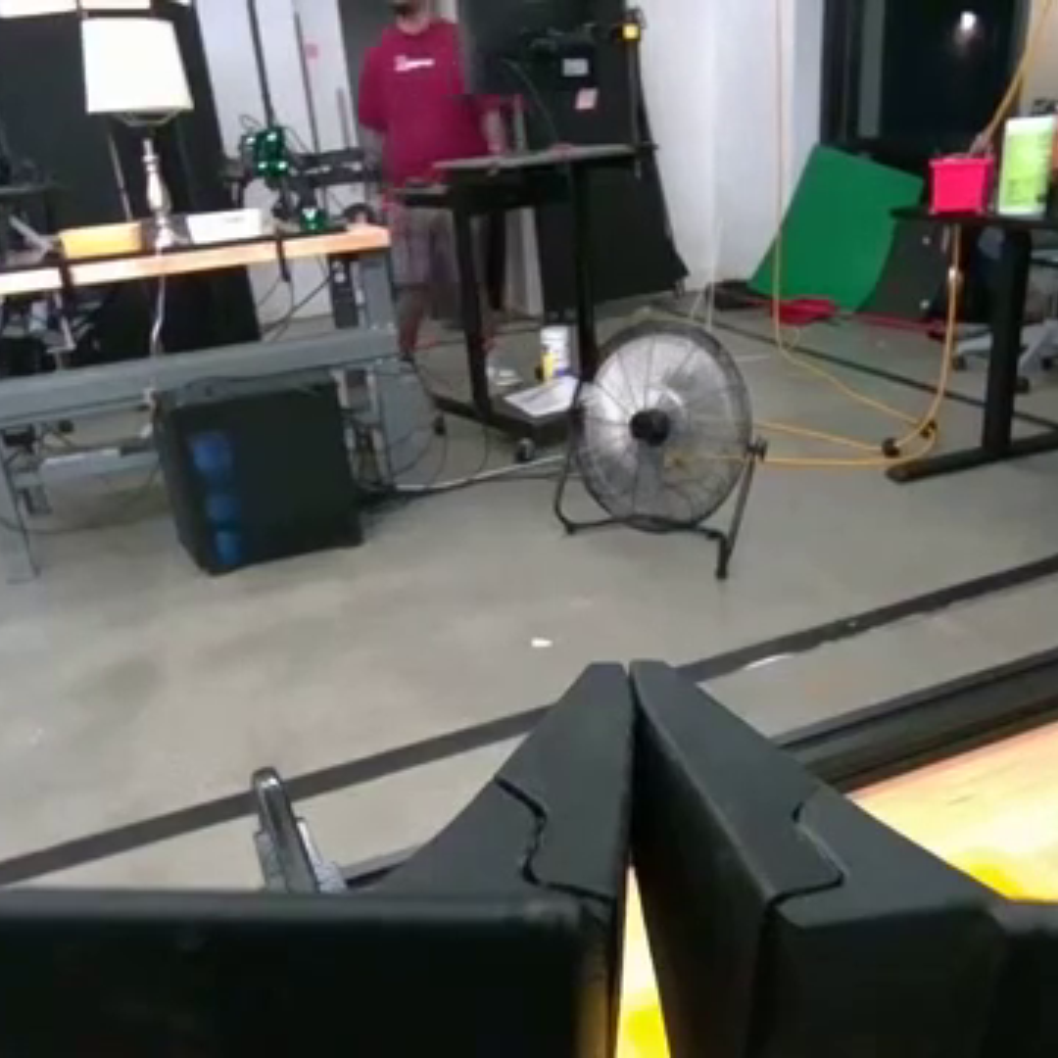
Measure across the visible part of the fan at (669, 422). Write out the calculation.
True size ≈ 51.4 cm
Edges: (639, 528), (697, 328)
Size in pixels = √((697 − 639)² + (528 − 328)²) = 208 px
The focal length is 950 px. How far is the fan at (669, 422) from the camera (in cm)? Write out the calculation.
Depth = focal length × true size ÷ size in pixels = 950 × 51.4 ÷ 208 = 234.8 cm
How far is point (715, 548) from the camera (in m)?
2.446
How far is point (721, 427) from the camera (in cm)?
223.5
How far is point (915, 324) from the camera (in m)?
4.202
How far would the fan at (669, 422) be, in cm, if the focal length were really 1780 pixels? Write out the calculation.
Depth = focal length × true size ÷ size in pixels = 1780 × 51.4 ÷ 208 = 439.9 cm
